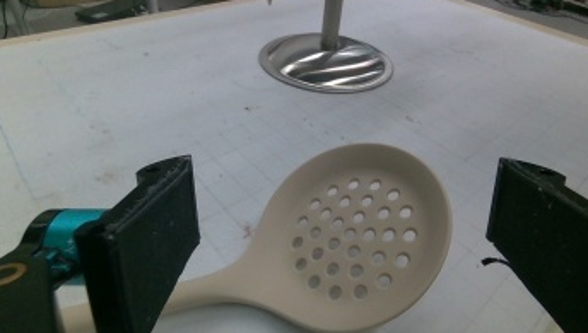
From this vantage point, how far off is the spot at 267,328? 183 millimetres
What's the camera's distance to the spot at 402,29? 507 millimetres
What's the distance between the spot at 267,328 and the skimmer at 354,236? 63 millimetres
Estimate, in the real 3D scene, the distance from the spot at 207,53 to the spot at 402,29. 273 millimetres
